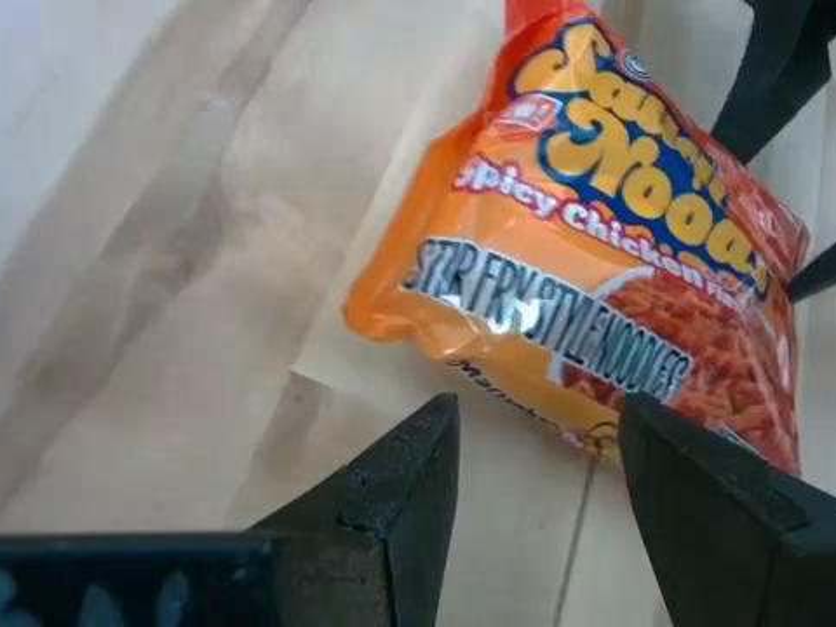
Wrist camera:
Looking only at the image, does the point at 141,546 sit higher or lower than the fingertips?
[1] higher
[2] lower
[2]
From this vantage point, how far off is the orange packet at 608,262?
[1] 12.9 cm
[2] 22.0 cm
[1]
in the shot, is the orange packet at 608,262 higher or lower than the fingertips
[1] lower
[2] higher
[2]
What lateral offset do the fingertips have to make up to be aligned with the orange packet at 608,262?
right: 1.7 cm
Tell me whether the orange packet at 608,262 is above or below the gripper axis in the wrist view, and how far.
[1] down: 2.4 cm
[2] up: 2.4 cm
[2]
